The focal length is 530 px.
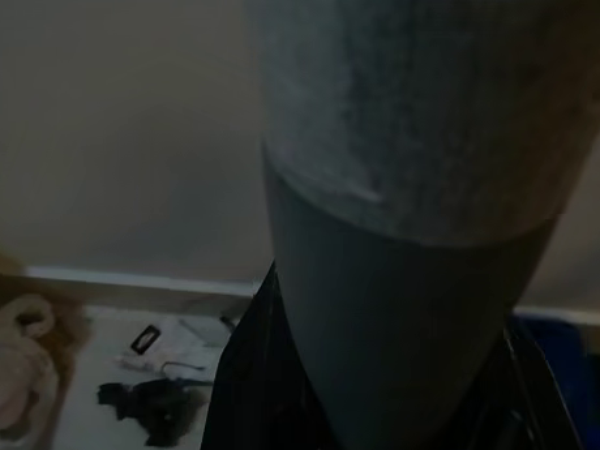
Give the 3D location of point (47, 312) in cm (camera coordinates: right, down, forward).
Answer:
(-34.1, 11.8, 75.4)

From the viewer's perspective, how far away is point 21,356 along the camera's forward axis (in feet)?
2.262

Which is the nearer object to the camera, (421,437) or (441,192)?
(441,192)

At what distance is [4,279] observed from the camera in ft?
2.477

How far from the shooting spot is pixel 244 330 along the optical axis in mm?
76

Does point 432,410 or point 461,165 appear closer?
point 461,165

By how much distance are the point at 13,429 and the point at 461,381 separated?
73.7cm

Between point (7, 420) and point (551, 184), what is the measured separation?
74.8 centimetres

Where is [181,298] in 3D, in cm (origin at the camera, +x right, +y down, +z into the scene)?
(-15.5, 9.6, 72.4)

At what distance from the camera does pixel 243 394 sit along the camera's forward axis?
0.066m

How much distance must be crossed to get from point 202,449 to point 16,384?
0.711m

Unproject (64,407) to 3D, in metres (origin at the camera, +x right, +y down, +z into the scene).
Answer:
(-0.295, 0.229, 0.704)

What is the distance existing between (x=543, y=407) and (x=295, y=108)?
4.9 cm

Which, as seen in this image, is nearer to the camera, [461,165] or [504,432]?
[461,165]

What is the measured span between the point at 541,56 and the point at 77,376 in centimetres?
77.9

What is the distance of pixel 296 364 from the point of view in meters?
0.069

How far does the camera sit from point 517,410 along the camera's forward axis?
66mm

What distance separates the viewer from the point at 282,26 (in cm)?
4.9

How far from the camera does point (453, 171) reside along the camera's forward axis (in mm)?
47

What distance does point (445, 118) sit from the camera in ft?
0.147

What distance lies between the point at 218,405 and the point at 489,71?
5.0cm
